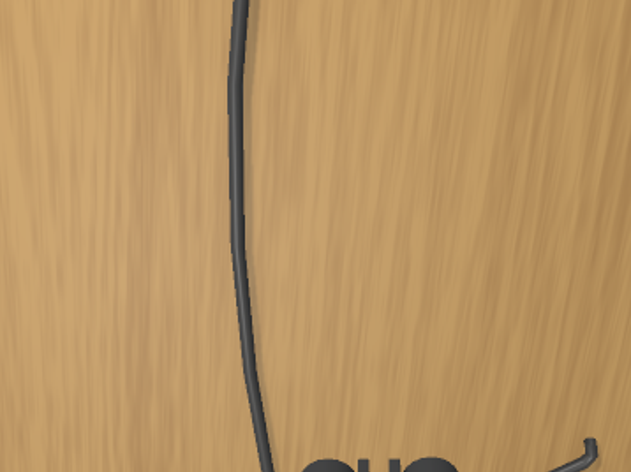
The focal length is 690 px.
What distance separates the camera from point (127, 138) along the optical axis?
0.720 feet

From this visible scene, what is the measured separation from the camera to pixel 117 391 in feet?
0.80

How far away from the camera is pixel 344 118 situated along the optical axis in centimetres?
21.4

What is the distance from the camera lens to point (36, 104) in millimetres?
218

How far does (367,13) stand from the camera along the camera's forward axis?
20.6 centimetres

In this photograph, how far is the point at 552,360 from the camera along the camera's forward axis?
234 mm

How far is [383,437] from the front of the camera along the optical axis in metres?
0.24

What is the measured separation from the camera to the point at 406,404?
241 millimetres
